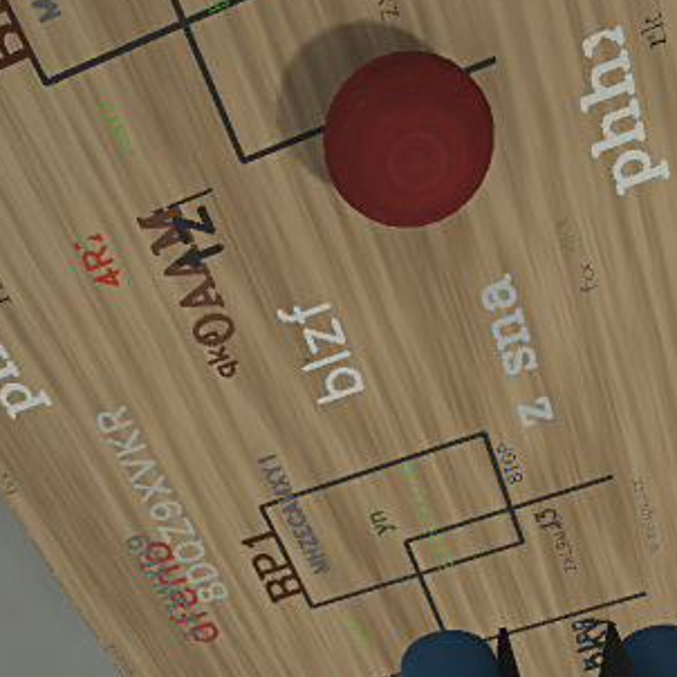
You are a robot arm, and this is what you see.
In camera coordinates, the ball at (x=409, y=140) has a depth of 34.1 cm.
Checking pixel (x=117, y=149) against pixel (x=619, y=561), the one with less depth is pixel (x=117, y=149).
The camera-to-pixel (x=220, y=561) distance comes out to 50.0 cm.
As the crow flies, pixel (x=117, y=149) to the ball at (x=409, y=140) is 13.5 cm.
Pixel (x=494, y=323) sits 44.6 cm from the camera.
